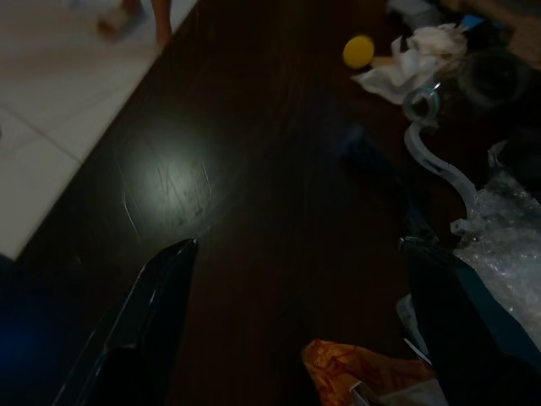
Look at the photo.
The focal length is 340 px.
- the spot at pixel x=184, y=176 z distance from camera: 22.4 centimeters
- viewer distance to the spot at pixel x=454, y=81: 33.6 centimeters
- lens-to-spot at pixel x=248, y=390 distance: 16.3 centimeters
